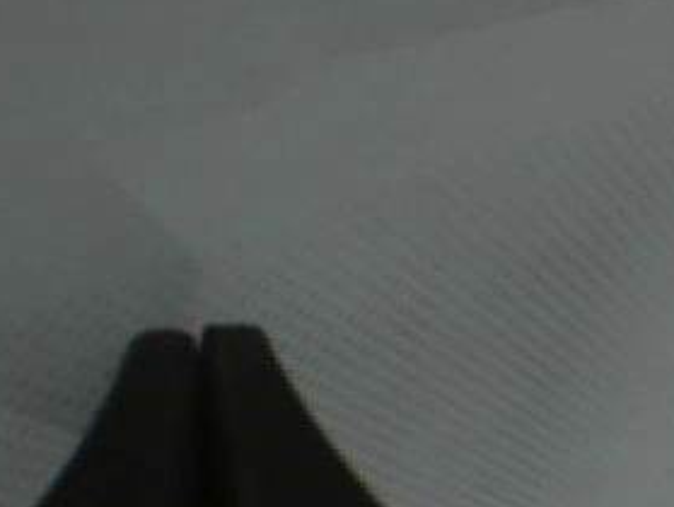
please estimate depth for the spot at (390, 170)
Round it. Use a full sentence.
The camera sees the spot at (390, 170) at a depth of 13 centimeters.

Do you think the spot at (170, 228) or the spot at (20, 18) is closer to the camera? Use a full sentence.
Of the two, the spot at (170, 228) and the spot at (20, 18), the one nearest the camera is the spot at (20, 18).

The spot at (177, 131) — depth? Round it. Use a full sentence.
The distance between the camera and the spot at (177, 131) comes out to 11 centimeters.

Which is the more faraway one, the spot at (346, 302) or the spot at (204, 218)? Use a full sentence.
Comparing the spot at (204, 218) and the spot at (346, 302), the more distant object is the spot at (346, 302).

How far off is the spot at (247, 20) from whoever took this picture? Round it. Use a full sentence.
The distance between the camera and the spot at (247, 20) comes out to 11 centimeters.

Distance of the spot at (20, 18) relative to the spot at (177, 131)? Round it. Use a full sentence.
The Euclidean distance from the spot at (177, 131) to the spot at (20, 18) measures 2 centimeters.

